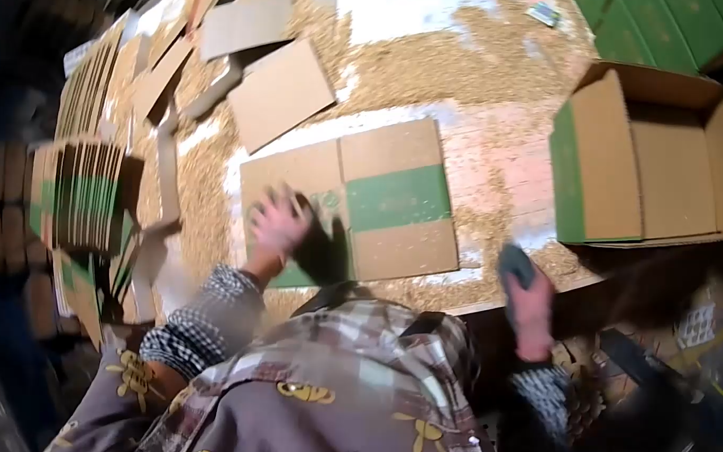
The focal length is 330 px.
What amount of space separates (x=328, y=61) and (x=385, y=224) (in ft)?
1.169

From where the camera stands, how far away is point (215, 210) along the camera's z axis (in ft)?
2.250

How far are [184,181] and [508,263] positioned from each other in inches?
28.55

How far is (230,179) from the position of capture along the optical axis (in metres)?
0.685

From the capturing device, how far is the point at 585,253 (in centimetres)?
46.4

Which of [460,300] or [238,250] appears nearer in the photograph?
[460,300]

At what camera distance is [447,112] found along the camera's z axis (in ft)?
1.780

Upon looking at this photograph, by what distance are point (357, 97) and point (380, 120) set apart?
68 mm

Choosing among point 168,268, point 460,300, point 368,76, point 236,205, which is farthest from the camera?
point 168,268

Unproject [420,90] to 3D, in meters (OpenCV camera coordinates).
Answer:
(0.106, -0.250, 0.553)

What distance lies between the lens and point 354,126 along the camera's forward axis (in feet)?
1.947

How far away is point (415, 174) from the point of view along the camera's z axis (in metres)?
0.553

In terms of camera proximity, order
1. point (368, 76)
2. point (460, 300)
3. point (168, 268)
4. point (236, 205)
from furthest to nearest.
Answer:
1. point (168, 268)
2. point (236, 205)
3. point (368, 76)
4. point (460, 300)

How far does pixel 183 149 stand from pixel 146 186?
5.43 inches

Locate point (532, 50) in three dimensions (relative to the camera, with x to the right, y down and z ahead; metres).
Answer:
(0.321, -0.330, 0.485)

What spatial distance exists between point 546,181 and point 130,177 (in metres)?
0.933

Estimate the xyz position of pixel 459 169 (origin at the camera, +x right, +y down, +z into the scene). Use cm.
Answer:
(16.8, -9.7, 53.7)

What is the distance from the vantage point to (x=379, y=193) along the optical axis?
22.72 inches

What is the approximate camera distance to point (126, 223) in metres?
0.676

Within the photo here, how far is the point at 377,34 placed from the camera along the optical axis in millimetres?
580

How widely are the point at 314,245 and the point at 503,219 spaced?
915 mm
